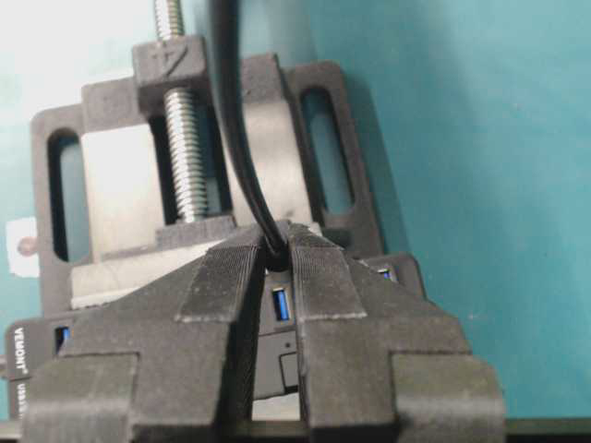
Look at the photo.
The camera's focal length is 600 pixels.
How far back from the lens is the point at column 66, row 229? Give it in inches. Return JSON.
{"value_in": 11.8}
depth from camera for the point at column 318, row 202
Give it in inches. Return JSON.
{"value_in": 11.4}
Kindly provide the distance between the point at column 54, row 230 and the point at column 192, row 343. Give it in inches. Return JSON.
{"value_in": 8.9}
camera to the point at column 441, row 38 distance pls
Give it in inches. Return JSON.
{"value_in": 12.7}
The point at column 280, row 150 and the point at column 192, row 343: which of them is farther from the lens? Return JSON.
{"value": "point at column 280, row 150"}
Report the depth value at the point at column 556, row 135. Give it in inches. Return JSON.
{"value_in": 12.2}
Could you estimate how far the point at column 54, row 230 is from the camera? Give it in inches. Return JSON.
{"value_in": 11.4}
